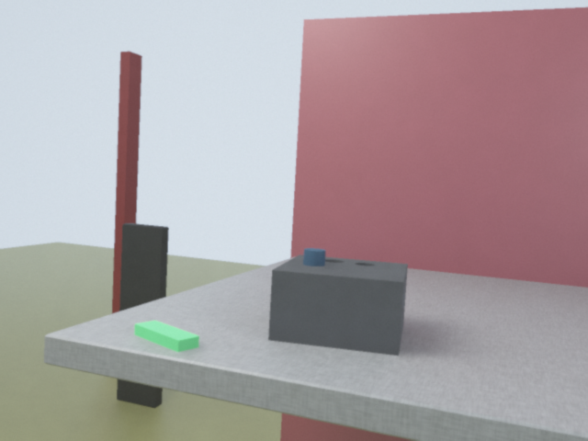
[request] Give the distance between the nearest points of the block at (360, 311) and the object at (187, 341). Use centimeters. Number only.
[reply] 7
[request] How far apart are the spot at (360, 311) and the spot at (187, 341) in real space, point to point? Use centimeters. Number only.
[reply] 17
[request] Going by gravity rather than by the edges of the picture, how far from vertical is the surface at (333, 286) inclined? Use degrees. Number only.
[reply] 0
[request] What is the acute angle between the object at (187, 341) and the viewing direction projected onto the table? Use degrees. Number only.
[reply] 48
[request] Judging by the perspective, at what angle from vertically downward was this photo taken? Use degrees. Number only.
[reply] 86
